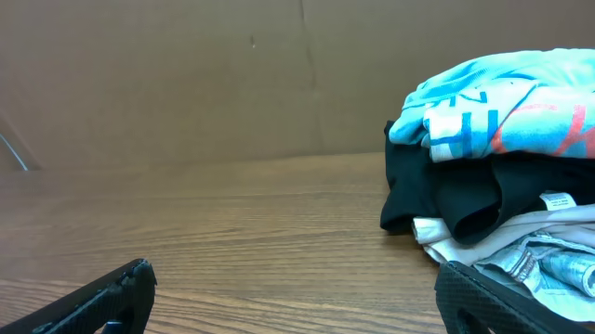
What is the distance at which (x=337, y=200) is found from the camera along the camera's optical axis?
1.562ft

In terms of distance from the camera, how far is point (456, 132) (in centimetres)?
27.8

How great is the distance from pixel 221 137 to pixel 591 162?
0.59 metres

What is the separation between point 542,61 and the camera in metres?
0.32

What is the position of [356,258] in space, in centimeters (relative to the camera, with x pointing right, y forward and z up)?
(7.3, 35.5, -11.0)

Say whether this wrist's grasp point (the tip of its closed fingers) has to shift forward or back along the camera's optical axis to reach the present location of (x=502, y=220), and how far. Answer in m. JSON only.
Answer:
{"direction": "forward", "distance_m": 0.166}

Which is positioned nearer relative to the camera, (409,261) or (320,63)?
(409,261)

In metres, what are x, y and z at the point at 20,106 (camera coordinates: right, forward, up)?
(-0.682, 0.744, 0.149)

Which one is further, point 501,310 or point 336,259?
point 336,259

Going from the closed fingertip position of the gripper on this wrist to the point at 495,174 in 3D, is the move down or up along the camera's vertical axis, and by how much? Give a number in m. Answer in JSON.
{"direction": "up", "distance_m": 0.027}

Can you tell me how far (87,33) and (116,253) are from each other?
0.47 m

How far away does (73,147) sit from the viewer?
779mm

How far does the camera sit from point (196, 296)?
340 mm

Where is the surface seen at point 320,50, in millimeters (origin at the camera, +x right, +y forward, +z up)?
(46, 548, 210)

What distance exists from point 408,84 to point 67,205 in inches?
28.19

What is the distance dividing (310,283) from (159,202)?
0.36m

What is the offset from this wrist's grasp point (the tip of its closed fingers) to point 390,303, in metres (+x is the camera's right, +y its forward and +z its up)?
(0.093, 0.199, -0.101)

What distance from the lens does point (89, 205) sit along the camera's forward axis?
1.960 ft

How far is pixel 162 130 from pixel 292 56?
1.160ft

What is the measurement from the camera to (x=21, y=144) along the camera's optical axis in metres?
0.81

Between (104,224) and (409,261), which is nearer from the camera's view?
(409,261)

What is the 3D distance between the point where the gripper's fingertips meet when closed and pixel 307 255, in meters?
0.29

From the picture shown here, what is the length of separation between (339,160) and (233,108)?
9.72 inches

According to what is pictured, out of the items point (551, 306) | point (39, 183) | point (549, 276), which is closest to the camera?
point (551, 306)

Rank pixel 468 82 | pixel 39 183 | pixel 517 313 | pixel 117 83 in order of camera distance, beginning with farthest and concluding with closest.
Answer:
pixel 39 183 > pixel 117 83 > pixel 468 82 > pixel 517 313

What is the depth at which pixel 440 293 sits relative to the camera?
9.4cm

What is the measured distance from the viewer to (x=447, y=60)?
20.41 inches
